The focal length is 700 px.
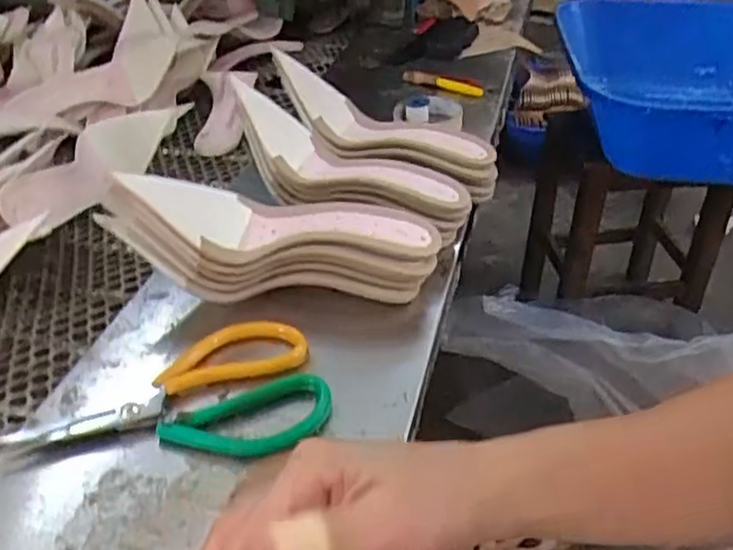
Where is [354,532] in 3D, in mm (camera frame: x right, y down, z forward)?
(-4, 93, 256)

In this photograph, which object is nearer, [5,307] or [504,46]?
[5,307]

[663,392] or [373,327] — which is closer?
[373,327]

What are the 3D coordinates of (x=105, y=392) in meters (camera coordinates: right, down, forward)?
(-0.172, 0.078, 0.465)

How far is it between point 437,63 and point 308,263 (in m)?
0.535

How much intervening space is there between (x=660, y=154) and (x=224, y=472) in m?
1.012

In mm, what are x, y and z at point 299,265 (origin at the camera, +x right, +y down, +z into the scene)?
(-49, -7, 515)

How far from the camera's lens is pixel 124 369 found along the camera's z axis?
480 millimetres

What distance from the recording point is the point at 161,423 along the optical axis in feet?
1.398

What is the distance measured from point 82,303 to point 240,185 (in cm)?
24.8

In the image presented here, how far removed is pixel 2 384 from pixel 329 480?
31.4 centimetres

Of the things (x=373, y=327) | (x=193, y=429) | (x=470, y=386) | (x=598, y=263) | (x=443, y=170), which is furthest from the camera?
(x=598, y=263)

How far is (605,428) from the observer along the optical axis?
1.063 feet

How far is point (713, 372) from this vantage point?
97.7cm

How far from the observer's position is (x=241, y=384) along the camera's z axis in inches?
18.09

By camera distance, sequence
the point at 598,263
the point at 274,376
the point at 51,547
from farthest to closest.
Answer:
the point at 598,263 → the point at 274,376 → the point at 51,547

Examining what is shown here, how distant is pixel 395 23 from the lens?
952 millimetres

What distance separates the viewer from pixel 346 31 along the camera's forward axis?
3.580 ft

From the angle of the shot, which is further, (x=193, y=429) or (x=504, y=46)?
(x=504, y=46)

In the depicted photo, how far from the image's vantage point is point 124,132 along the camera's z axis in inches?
27.93

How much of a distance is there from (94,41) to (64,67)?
0.145 m

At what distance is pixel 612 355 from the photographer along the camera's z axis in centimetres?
96.9

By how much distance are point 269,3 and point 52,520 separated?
85.0 cm
